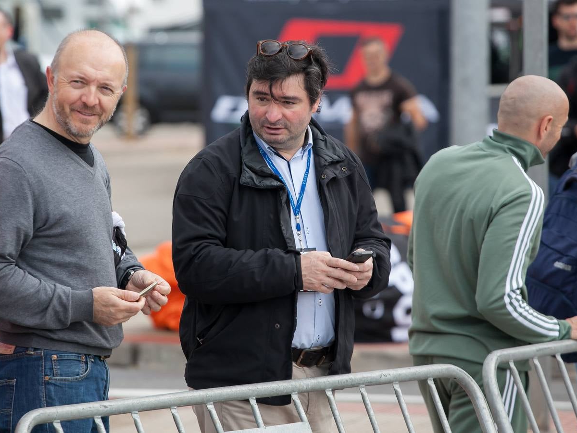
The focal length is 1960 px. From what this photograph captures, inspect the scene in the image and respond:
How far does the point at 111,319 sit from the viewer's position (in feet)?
19.1

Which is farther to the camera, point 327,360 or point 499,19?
point 499,19

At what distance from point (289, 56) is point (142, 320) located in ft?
30.7

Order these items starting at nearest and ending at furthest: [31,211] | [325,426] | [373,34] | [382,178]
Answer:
[31,211] → [325,426] → [382,178] → [373,34]

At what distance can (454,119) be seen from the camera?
1357 cm

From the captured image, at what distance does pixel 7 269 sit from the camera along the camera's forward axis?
557 centimetres

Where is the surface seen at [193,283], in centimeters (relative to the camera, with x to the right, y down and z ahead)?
(-30, 21, 625)

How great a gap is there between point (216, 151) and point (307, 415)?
0.95 metres

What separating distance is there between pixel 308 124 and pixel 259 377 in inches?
40.8

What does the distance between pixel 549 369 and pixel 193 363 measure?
174 inches

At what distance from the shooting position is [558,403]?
1185 centimetres

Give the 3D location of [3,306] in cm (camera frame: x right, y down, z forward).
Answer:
(-82, 26, 563)

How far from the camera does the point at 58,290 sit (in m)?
5.69

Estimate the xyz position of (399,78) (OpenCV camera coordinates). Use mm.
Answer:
(1050, -1304, 18540)

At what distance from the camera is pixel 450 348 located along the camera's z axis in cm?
724

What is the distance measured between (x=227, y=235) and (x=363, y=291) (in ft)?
1.75

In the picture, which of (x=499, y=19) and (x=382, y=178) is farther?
(x=499, y=19)

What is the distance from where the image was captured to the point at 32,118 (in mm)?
6114

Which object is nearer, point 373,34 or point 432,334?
point 432,334

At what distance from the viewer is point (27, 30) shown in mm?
52901

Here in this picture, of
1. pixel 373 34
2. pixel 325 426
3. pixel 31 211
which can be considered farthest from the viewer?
pixel 373 34

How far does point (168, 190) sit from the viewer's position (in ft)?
111

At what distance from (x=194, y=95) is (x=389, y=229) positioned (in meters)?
37.5
